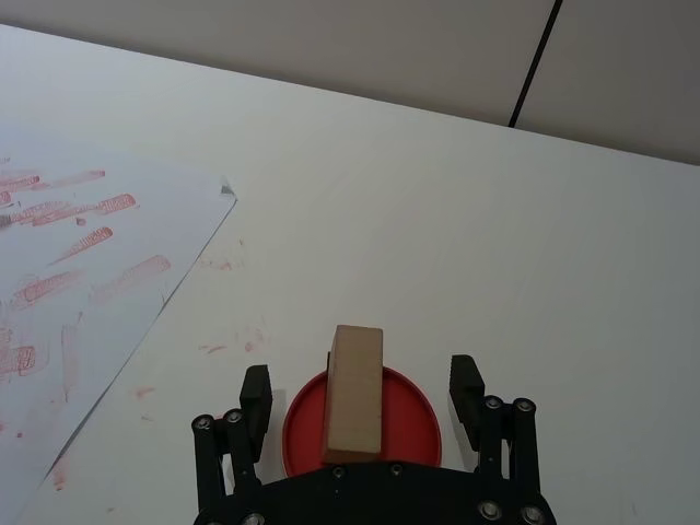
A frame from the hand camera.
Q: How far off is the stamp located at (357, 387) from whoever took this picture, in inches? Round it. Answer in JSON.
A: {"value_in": 7}
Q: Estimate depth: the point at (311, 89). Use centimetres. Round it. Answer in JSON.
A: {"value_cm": 35}
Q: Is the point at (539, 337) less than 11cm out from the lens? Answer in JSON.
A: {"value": false}
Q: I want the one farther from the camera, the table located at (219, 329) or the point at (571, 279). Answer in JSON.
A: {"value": "point at (571, 279)"}
